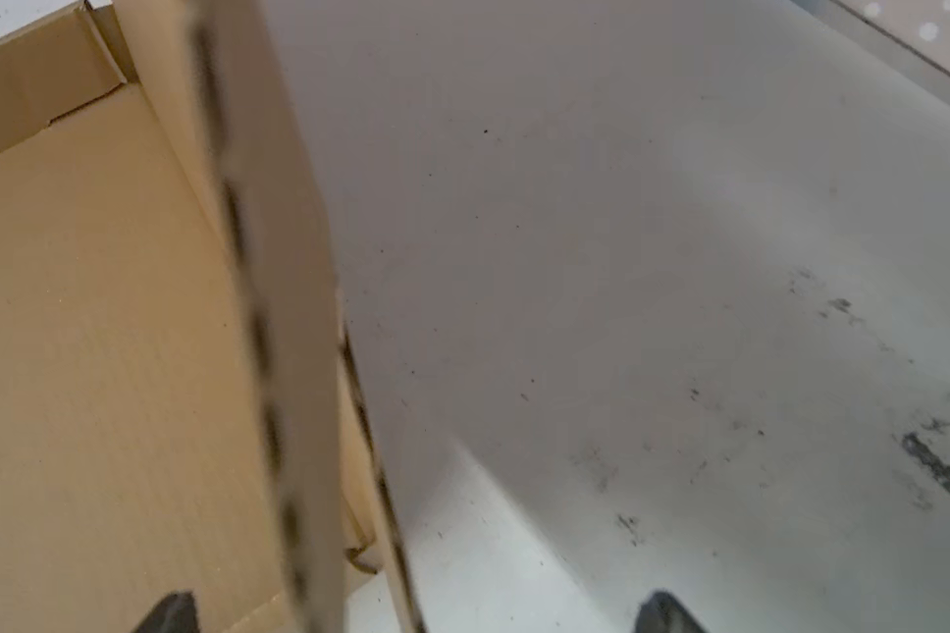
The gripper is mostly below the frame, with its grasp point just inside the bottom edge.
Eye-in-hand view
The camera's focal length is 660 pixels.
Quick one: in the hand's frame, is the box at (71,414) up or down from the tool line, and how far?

Go 100 millimetres down.

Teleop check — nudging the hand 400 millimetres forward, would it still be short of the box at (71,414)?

no

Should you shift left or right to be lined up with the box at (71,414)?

It's left for the box at (71,414).

